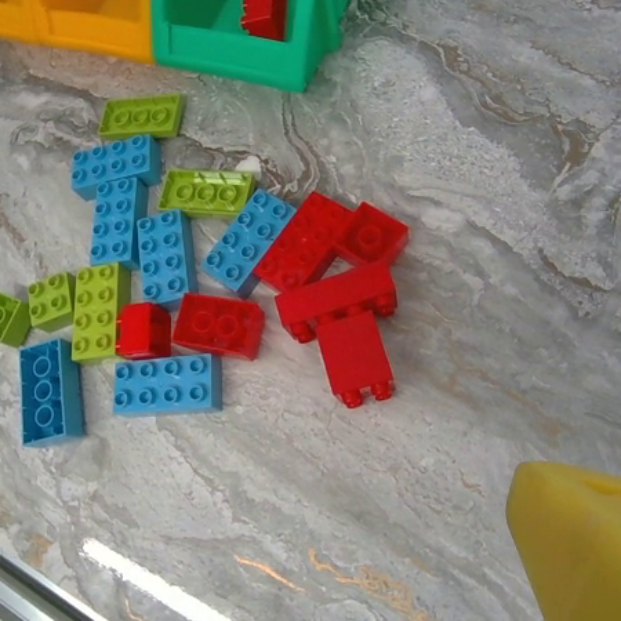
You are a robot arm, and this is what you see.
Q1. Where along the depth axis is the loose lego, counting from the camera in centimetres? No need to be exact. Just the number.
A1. 34

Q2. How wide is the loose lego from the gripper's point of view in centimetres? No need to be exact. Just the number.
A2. 3

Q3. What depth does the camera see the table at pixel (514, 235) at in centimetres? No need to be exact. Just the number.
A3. 31

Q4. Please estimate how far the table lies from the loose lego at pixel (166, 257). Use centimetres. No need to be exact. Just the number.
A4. 21

